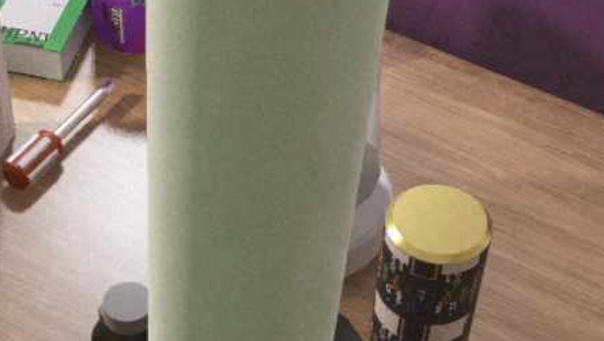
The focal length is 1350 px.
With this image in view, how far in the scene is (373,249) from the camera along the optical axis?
0.950 metres

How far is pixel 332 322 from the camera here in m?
0.561

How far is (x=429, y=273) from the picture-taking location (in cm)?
81.4

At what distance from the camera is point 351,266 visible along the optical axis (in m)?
0.942

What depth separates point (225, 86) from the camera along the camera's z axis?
0.432m

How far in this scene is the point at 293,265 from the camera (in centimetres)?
49.8

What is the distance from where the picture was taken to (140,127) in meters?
1.049
